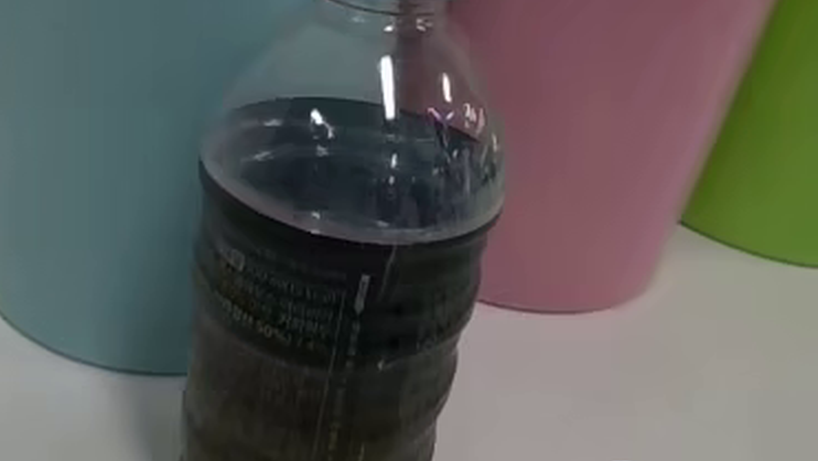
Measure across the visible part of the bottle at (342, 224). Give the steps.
Actual size ~ 6.0 cm
Endpoints: (203, 215), (485, 235)
Size in pixels = sqrt((485 - 203)**2 + (235 - 215)**2) = 283 px
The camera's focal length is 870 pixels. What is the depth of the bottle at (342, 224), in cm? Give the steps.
Distance = focal length * actual size / size in pixels = 870 * 6.0 / 283 = 18.4 cm
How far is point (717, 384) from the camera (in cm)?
33.6
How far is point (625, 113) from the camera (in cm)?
31.7
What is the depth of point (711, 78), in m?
0.320
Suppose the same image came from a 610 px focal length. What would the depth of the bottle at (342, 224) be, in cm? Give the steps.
Distance = focal length * actual size / size in pixels = 610 * 6.0 / 283 = 12.9 cm
